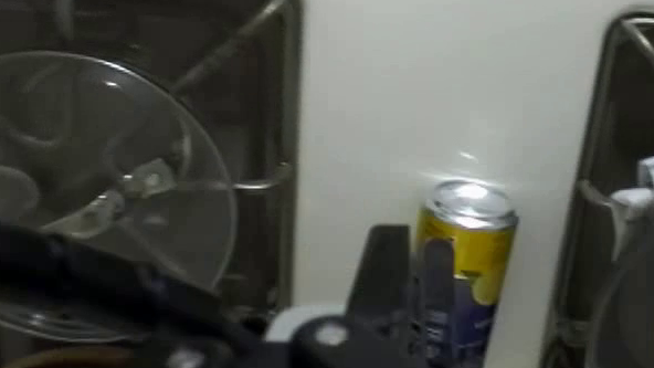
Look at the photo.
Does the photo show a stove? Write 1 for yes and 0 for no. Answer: 1
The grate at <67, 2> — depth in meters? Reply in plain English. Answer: Approximately 0.43 m.
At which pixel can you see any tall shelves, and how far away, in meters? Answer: I can't tell, because I don't see any tall shelves.
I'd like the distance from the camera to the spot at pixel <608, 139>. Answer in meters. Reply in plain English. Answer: Roughly 0.45 m from the viewpoint.
